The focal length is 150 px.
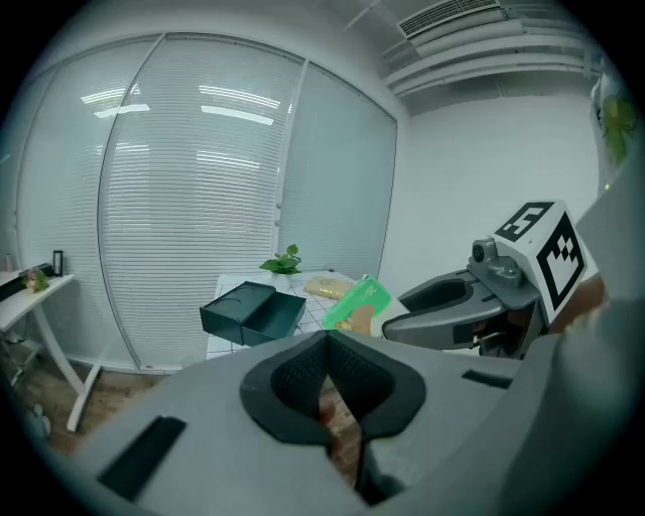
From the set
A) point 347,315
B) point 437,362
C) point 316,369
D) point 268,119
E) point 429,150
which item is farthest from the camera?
point 429,150

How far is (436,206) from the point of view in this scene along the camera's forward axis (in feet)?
3.385

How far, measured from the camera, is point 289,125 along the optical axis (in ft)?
2.569

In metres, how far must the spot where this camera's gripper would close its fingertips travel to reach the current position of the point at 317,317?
0.463

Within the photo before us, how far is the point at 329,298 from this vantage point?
2.321 ft

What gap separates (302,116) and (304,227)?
0.791m

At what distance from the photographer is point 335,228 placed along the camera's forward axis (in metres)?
1.147

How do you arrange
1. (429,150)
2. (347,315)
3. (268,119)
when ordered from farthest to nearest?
(429,150)
(268,119)
(347,315)

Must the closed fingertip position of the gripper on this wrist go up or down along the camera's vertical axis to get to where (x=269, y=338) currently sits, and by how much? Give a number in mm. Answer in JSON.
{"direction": "down", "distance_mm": 143}

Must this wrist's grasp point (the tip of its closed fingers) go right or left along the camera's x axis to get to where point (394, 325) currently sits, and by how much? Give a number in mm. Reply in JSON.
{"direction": "right", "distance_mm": 54}

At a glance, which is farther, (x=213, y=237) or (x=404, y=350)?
(x=213, y=237)

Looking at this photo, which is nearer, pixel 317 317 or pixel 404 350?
pixel 404 350

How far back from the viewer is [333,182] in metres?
1.051

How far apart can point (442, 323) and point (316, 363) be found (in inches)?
3.82

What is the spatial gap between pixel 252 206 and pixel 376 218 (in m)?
1.050

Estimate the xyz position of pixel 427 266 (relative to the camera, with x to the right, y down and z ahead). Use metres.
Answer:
(0.848, 0.077, 1.105)

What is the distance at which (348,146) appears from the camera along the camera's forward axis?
3.417 ft

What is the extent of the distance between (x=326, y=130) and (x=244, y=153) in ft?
2.012

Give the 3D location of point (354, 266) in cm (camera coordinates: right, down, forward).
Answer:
(26.8, 8.4, 133.3)

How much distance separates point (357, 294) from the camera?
135 mm

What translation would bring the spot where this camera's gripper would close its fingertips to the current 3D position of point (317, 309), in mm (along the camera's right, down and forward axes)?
(-33, 161, 486)

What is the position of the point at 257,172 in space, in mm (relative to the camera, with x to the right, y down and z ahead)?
(-389, -494, 782)

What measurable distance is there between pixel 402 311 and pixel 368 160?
1.402 m

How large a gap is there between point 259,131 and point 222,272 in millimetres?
877

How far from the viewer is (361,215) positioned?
1.249 m

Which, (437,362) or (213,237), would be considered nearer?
(437,362)

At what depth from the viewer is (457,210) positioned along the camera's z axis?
0.900 metres
